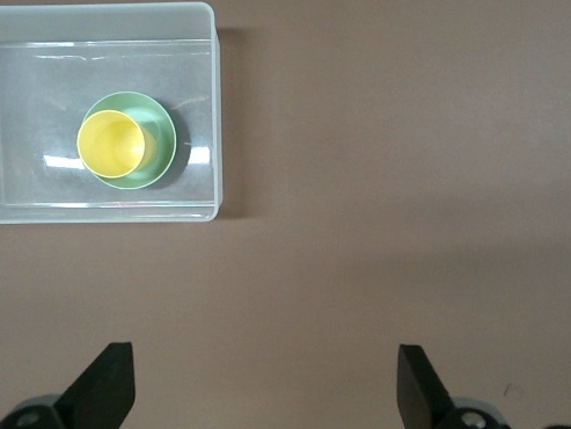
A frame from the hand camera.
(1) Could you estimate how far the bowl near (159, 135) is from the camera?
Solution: About 551 millimetres
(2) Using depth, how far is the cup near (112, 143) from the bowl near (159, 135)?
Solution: About 54 millimetres
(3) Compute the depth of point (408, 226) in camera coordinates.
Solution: About 602 millimetres
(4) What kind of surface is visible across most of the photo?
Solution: A plain brownish-beige surface.
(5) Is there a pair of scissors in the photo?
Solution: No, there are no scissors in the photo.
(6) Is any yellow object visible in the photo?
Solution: Yes, a yellow cup is visible.
